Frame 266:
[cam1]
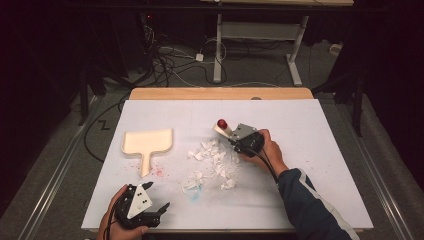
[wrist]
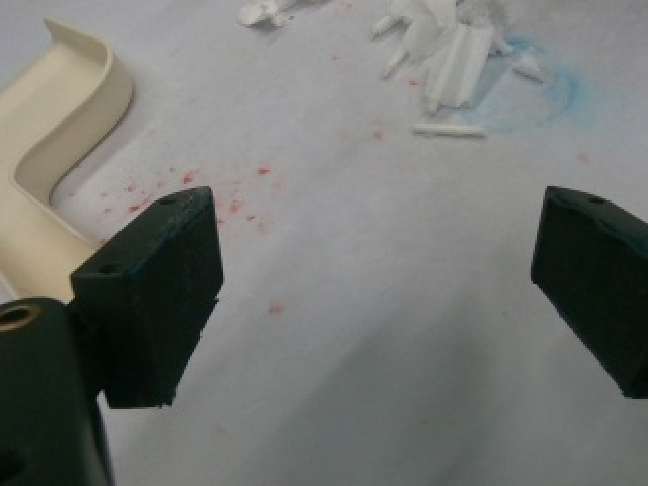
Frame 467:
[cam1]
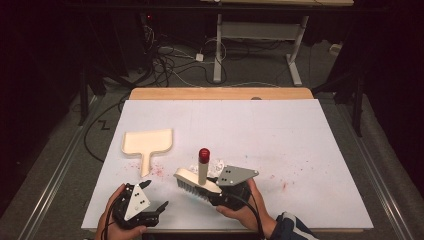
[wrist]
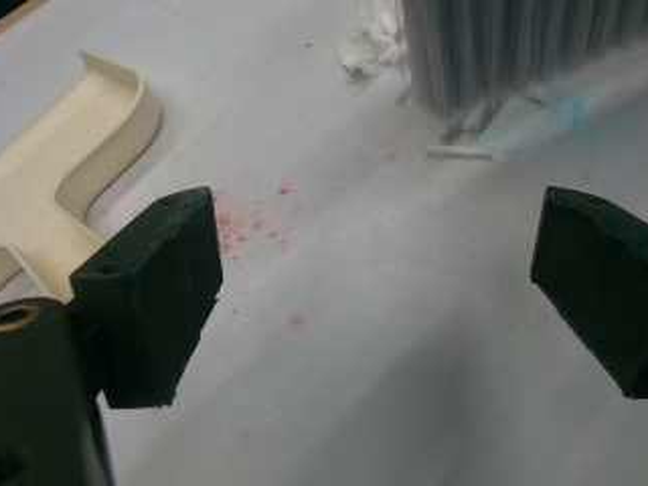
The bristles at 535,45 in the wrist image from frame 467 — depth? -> Its depth is about 0.128m.
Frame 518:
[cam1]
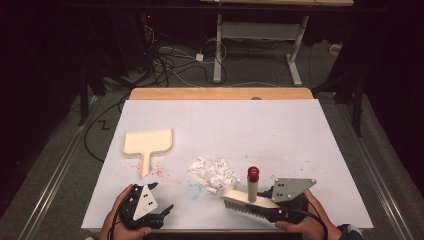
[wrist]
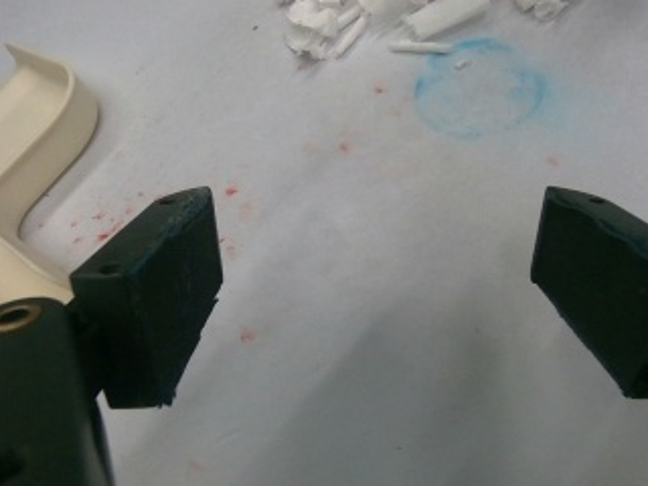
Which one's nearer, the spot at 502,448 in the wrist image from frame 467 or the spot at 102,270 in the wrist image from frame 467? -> The spot at 102,270 in the wrist image from frame 467 is closer to the camera.
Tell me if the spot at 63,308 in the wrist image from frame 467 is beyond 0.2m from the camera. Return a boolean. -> false
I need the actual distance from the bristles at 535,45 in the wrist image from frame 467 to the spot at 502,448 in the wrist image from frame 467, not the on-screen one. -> About 0.116m, straight-line.
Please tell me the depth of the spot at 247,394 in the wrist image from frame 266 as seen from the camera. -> Estimated at 0.126m.
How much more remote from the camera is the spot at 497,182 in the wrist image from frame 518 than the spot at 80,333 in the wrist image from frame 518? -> That's about 0.060m.
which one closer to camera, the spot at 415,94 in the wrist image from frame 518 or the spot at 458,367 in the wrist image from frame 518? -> Looks like the spot at 458,367 in the wrist image from frame 518.
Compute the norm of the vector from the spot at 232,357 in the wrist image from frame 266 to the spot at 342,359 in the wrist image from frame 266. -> They're about 0.034m apart.
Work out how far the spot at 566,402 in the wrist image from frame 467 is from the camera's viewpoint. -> About 0.110m.
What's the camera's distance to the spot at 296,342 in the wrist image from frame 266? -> That's 0.130m.
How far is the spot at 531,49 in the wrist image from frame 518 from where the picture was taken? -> Looks like 0.155m.
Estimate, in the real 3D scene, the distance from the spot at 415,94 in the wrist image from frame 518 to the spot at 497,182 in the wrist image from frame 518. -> Best guess: 0.050m.
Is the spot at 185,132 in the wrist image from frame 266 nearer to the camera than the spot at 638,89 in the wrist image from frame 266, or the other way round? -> The spot at 638,89 in the wrist image from frame 266 is the nearer one.
